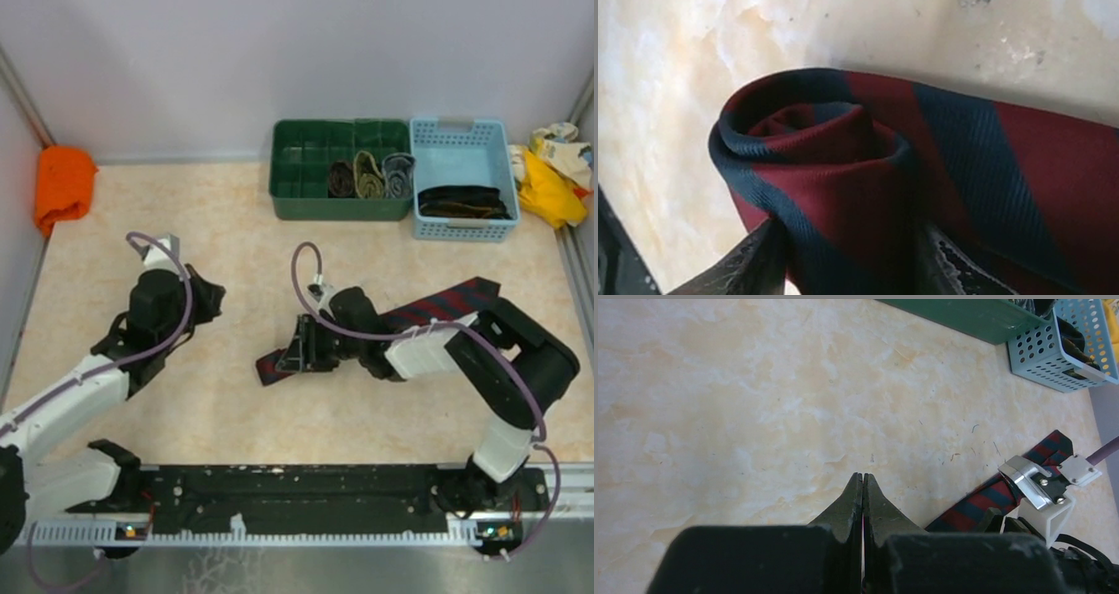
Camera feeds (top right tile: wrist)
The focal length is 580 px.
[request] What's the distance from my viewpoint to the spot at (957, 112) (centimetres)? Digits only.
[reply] 13.9
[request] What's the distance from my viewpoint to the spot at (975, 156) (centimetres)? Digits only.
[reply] 13.7
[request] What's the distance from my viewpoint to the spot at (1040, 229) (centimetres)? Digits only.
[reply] 12.8
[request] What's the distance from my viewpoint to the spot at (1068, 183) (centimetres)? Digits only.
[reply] 12.1
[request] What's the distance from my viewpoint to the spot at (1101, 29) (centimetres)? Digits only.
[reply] 11.6
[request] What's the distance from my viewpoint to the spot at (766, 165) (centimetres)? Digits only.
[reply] 13.9
